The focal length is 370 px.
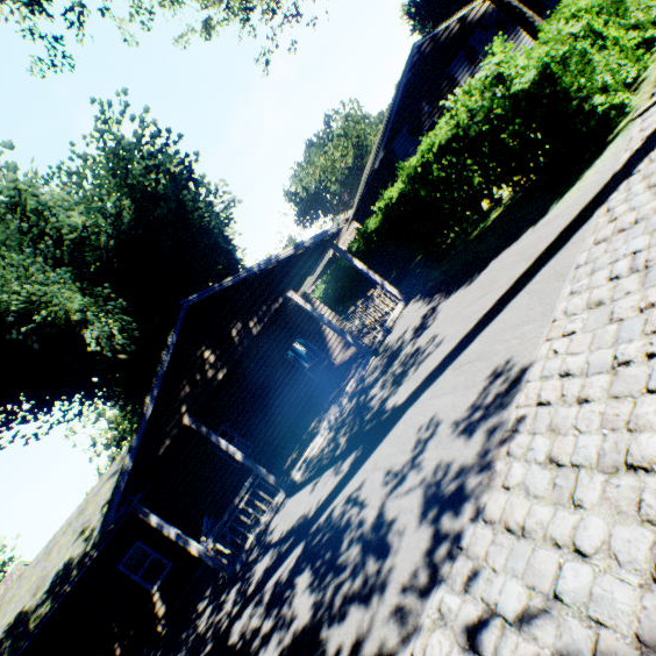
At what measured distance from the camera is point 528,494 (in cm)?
364

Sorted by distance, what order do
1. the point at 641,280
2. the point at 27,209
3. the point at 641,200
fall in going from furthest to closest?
the point at 27,209, the point at 641,200, the point at 641,280

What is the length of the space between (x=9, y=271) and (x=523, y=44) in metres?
29.0

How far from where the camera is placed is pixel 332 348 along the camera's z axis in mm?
17675

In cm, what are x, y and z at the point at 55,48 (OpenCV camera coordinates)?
(-786, -807, 1047)

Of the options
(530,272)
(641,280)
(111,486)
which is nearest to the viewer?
(641,280)

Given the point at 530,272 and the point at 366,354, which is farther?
the point at 366,354

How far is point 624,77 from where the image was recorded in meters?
7.43

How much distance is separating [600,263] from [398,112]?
19344 millimetres

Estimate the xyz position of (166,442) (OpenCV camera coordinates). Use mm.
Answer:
(-4494, 3185, 10311)

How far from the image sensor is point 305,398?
16.7 m

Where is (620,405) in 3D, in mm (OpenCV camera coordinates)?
(2608, 687, 3386)

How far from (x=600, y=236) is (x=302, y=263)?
28.9 ft

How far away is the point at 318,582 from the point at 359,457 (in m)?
2.48

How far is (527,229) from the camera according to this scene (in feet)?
26.8

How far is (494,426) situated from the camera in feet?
15.7

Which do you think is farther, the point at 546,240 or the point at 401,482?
the point at 546,240

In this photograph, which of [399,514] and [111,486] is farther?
[111,486]

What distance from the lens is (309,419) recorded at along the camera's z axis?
47.8 feet

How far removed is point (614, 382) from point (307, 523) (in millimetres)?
6642

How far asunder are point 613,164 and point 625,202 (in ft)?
5.69

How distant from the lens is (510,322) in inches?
244

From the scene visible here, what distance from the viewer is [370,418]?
9.02m
